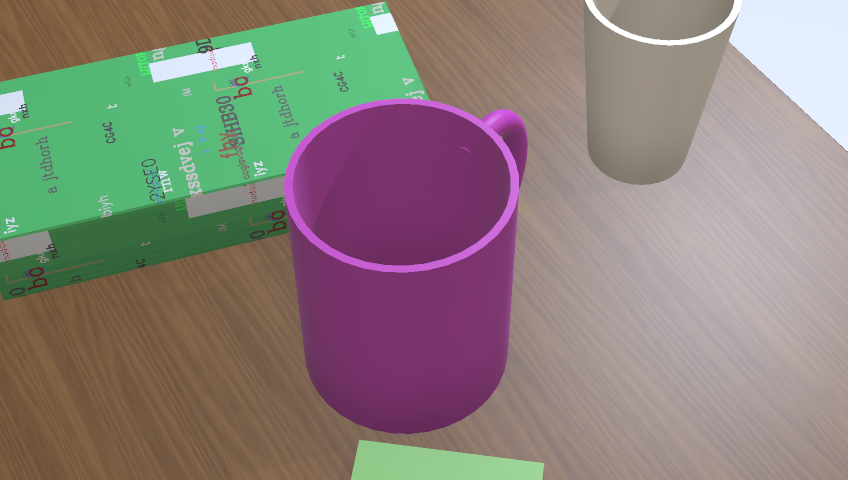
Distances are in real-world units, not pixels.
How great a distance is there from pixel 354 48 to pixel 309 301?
0.166 metres

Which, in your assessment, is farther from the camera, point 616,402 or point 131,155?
point 131,155

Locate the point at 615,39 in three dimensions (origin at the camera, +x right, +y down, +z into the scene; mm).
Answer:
(77, -81, 558)

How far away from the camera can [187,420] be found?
1.798ft

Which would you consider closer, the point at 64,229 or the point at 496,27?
the point at 64,229

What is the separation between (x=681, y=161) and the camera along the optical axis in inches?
24.65

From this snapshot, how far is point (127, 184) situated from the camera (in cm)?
57.8

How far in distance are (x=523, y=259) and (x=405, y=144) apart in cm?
9.5

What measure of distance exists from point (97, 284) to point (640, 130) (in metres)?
0.243

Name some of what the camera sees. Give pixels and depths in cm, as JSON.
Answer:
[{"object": "mug", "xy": [405, 214], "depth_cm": 56.5}]

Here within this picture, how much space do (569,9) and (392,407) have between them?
0.267 metres

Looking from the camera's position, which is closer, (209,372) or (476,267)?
(476,267)

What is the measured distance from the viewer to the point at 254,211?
59.2 cm

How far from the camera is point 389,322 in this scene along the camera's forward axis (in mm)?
487

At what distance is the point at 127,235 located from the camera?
1.900 ft

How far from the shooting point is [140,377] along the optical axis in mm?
561

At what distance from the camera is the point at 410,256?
586 millimetres

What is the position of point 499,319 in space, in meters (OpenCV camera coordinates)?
(0.028, 0.030, 0.520)
